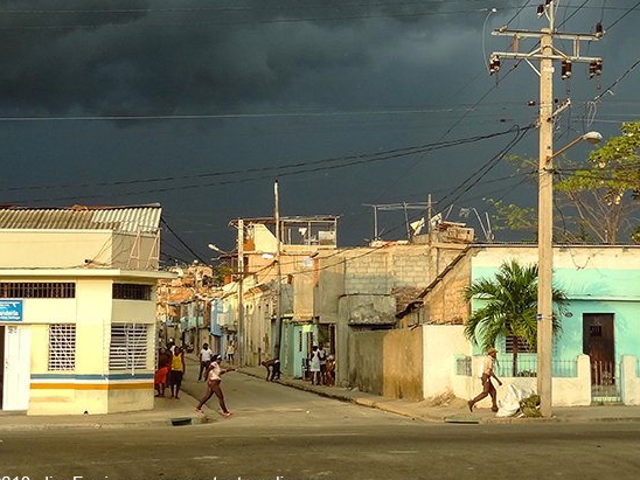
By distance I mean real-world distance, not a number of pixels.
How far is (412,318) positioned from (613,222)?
11.4 metres

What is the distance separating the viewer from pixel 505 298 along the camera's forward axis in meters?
29.8

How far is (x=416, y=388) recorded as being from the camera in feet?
106

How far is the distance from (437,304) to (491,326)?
7.26 metres

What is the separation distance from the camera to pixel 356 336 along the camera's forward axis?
41178 mm

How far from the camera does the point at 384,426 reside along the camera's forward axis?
75.6ft

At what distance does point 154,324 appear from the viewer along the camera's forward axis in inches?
1145

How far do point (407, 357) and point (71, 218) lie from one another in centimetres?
1161

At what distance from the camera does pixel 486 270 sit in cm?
3204

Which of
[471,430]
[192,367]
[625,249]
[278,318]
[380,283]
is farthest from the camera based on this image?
[192,367]

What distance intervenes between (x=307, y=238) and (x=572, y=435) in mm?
56243

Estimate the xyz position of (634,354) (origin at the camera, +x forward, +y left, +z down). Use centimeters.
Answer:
(3158, -968, 352)

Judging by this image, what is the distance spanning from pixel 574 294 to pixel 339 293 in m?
15.8

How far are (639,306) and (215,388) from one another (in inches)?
535

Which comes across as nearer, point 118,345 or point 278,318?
point 118,345

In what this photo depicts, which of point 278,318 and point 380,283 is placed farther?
point 278,318

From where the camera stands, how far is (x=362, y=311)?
42.1 m

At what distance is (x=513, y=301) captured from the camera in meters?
29.7

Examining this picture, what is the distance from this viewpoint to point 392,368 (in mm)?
35464

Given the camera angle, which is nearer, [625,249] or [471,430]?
[471,430]

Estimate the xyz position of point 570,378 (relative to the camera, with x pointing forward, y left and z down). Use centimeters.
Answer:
(2973, -726, 403)

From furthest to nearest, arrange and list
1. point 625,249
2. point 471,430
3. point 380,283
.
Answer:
point 380,283 → point 625,249 → point 471,430

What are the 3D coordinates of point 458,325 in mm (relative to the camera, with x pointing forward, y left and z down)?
(31894, -4302, 2650)
